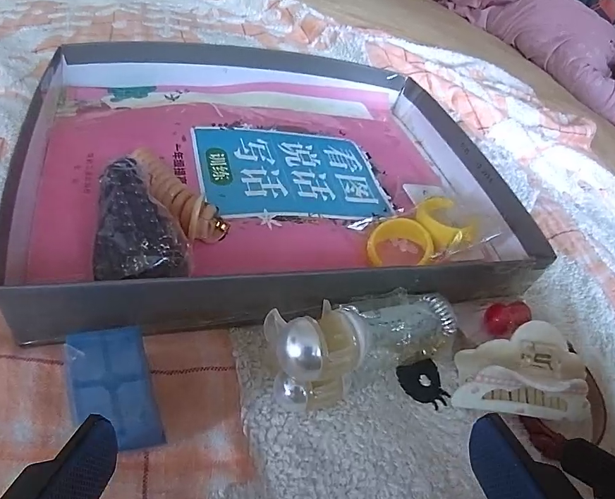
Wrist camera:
For the log: distance between the spot at pixel [206, 75] and the spot at pixel [484, 81]? In cm, please. Answer: A straight line from the spot at pixel [206, 75] to the spot at pixel [484, 81] would be 47.0 centimetres long.
What distance is the spot at pixel [446, 156] from the camera at? In cm, please. Answer: The z-distance from the camera to the spot at pixel [446, 156] is 34.2 centimetres.
How far from the camera would you say the spot at pixel [496, 121] is? In cm, please. Answer: The distance from the camera to the spot at pixel [496, 121] is 44.2 centimetres.
